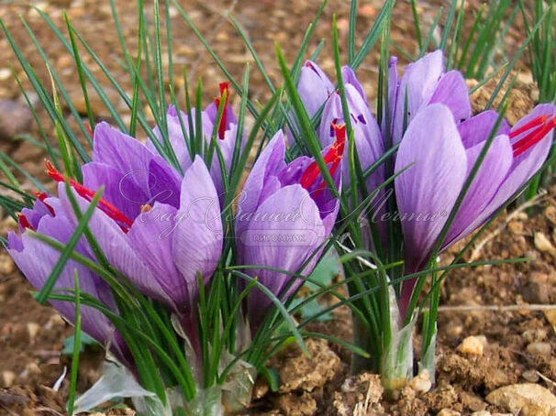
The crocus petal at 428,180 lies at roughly 291 millimeters from the camera.
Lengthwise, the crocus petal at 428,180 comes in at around 45 millimeters.
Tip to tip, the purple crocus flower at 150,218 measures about 53 millimeters.
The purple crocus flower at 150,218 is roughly 35 millimeters across.
